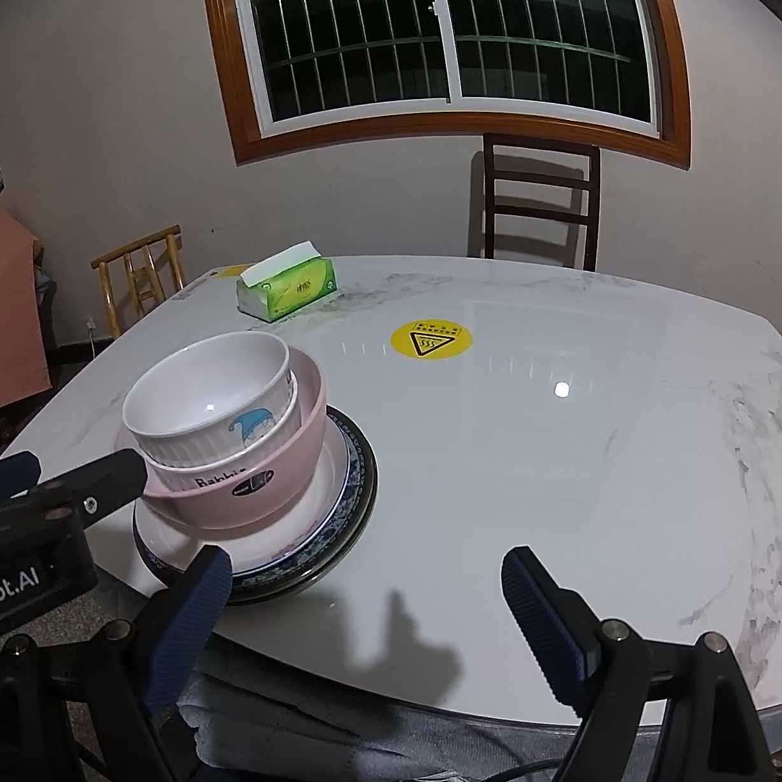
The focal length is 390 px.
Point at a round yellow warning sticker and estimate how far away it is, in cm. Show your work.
Position in the image: (429, 337)
Opposite edges: (391, 339), (472, 339)
Apparent span = 472 − 391 = 81 px
Physical span ≈ 9.9 cm
Depth = focal length × physical span ÷ apparent span = 390 × 9.9 ÷ 81 = 47.7 cm
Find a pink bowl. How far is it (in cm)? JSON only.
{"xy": [239, 500], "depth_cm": 20.1}
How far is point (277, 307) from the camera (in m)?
0.537
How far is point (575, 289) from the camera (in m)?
0.532
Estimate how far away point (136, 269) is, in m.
1.345
